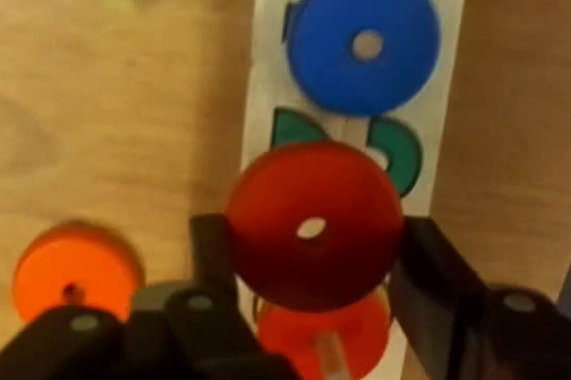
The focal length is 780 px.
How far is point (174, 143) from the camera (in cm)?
22.7
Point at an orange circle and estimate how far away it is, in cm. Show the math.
Location: (78, 270)
Opposite edges: (15, 273), (140, 270)
Span in pixels = sqrt((140 - 15)**2 + (273 - 270)**2) = 125 px
Physical span ~ 3.7 cm
Distance from the camera = focal length * physical span / span in pixels = 780 * 3.7 / 125 = 23.1 cm
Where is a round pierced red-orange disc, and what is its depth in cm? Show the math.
Location: (314, 209)
Opposite edges: (229, 236), (401, 216)
Span in pixels = sqrt((401 - 229)**2 + (236 - 216)**2) = 173 px
Physical span ~ 3.6 cm
Distance from the camera = focal length * physical span / span in pixels = 780 * 3.6 / 173 = 16.2 cm
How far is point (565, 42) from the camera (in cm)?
21.6
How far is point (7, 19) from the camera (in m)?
0.216
